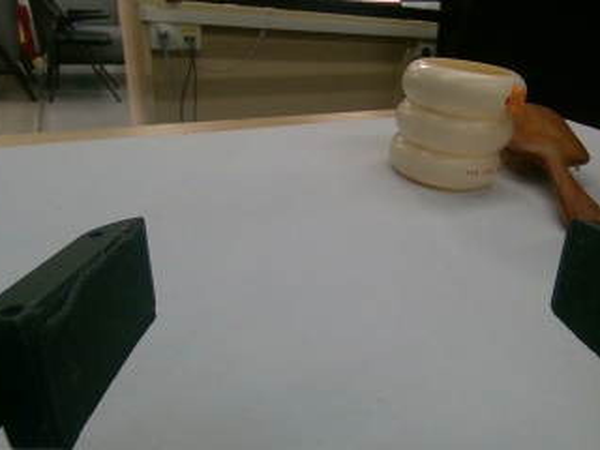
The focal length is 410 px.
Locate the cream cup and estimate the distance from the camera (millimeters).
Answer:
(458, 120), 328 millimeters

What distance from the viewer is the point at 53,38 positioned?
9.767 ft

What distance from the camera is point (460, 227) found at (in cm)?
30.5

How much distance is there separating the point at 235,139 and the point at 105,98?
308.2cm

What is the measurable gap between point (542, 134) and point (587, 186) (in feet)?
0.285

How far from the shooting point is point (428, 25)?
5.501 ft

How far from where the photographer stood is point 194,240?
25.9 cm

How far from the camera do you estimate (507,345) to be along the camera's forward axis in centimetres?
20.1

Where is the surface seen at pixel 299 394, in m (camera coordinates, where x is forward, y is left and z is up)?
(0.168, 0.000, -0.070)

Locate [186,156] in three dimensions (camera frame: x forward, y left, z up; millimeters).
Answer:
(382, 105, 64)

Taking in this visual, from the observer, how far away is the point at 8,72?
2748 mm

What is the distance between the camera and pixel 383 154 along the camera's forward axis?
16.99 inches

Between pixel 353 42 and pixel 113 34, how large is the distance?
2.056m

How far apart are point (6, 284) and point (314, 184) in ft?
0.736

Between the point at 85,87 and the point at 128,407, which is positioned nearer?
the point at 128,407

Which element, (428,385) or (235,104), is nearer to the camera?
(428,385)

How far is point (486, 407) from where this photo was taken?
0.556 feet

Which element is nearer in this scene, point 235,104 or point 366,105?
point 235,104
